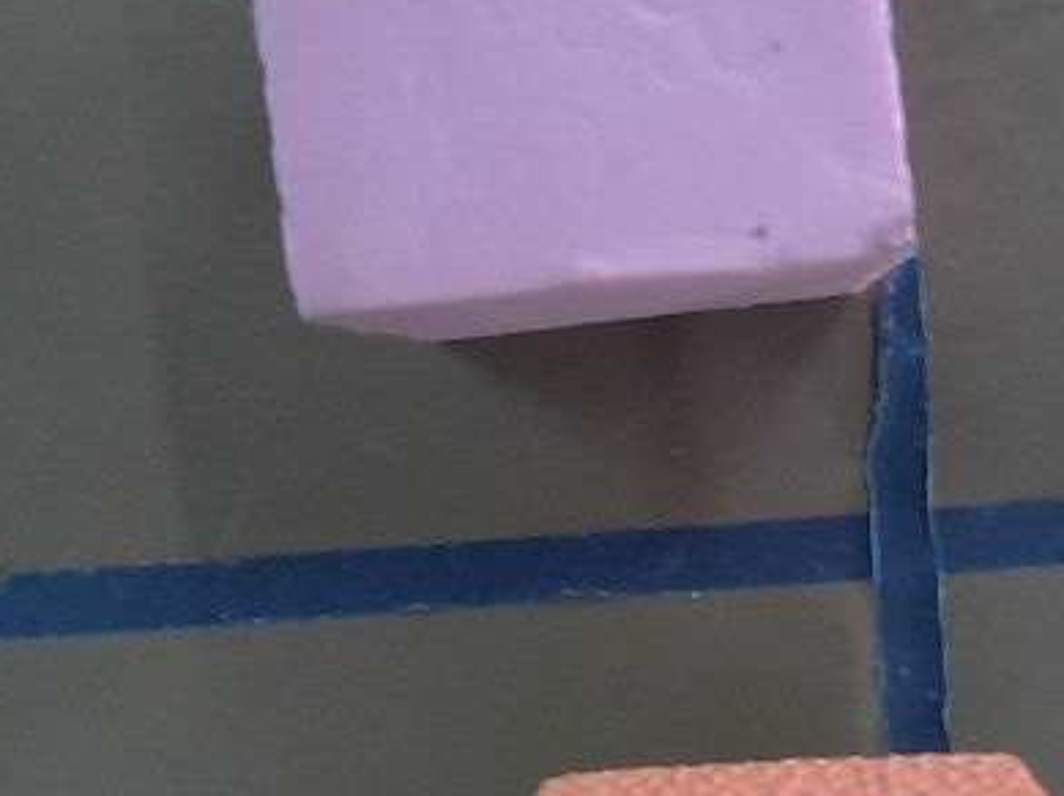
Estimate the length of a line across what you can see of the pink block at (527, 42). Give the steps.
True size ≈ 6.2 cm
Edge pixels: (267, 72), (886, 3)
Apparent size = √((886 − 267)² + (72 − 3)²) = 623 px
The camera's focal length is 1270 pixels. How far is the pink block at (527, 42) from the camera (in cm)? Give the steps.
Distance from the camera = focal length × true size ÷ apparent size = 1270 × 6.2 ÷ 623 = 12.6 cm
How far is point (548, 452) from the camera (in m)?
0.186
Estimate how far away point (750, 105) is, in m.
0.125
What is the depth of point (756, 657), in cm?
18.7
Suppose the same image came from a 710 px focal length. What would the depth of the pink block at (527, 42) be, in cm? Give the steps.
Distance from the camera = focal length × true size ÷ apparent size = 710 × 6.2 ÷ 623 = 7.1 cm
